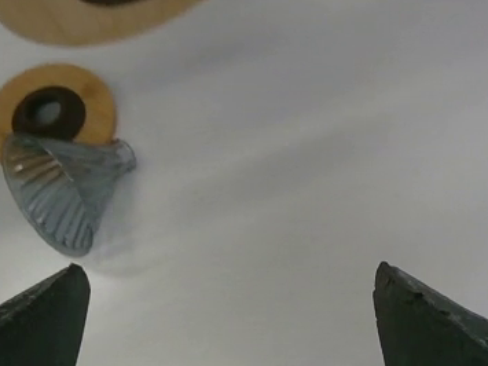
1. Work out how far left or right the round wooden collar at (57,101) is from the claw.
Left: 16.9 centimeters
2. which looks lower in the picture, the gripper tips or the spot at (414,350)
The spot at (414,350)
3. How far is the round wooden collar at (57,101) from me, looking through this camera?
49.9 centimeters
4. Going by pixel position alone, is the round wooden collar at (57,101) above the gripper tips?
Yes
